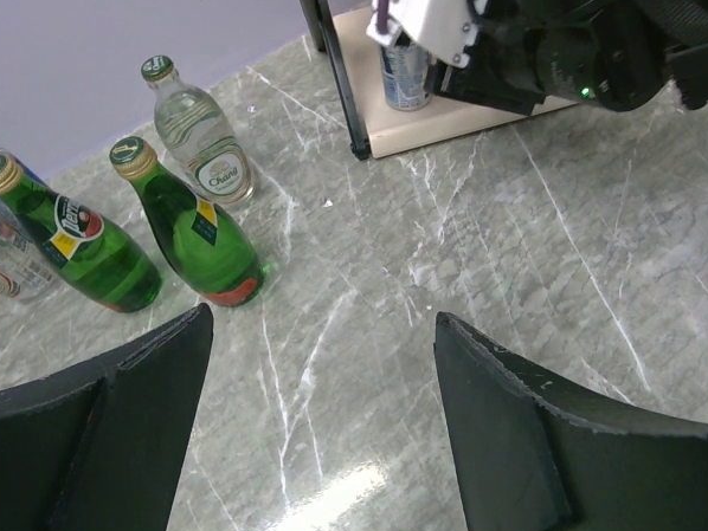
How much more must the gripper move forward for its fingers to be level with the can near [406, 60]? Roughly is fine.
36 centimetres from the fingertips.
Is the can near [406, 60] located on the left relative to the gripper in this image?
nope
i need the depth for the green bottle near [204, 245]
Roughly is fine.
That's 37 centimetres.
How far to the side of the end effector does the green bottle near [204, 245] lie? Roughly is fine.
That's 10 centimetres left.
